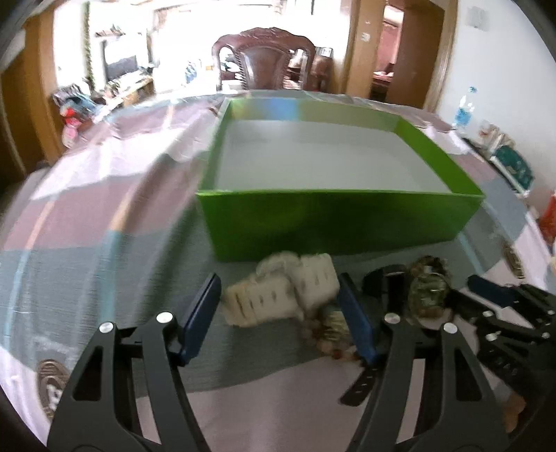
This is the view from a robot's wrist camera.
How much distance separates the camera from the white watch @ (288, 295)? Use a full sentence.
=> The white watch @ (288, 295) lies at roughly 0.108 metres from the camera.
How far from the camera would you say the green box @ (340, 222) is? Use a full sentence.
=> The picture puts the green box @ (340, 222) at a depth of 0.145 metres.
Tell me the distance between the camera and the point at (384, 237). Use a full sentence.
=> The point at (384, 237) has a depth from the camera of 0.169 metres.
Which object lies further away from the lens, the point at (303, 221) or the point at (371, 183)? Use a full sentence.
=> Between the point at (303, 221) and the point at (371, 183), the object deeper in the scene is the point at (371, 183).
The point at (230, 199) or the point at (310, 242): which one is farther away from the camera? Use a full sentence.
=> Depth comparison of the point at (230, 199) and the point at (310, 242): the farther is the point at (310, 242).
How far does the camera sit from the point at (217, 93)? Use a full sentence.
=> The distance between the lens and the point at (217, 93) is 0.506 metres.
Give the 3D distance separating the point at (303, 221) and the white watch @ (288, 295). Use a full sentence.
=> The distance from the point at (303, 221) to the white watch @ (288, 295) is 0.052 metres.
